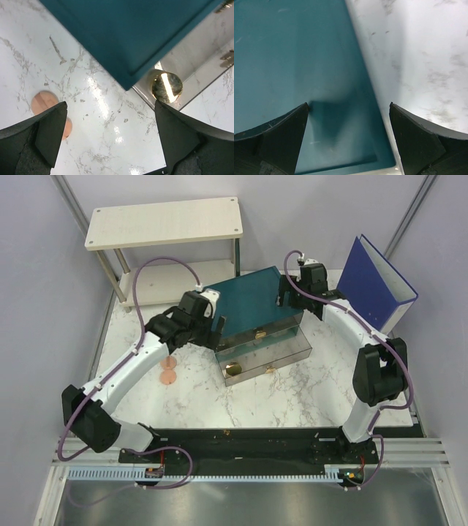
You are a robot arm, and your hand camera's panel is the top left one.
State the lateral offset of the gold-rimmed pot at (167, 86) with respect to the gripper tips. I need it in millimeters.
Something like 98 millimeters right.

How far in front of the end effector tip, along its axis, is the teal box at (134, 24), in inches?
It's 2.9 inches.

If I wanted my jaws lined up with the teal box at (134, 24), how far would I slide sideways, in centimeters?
Estimate: 2.5 centimeters right.

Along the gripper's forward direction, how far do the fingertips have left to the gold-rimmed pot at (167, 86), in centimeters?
About 9.4 centimeters along the axis.

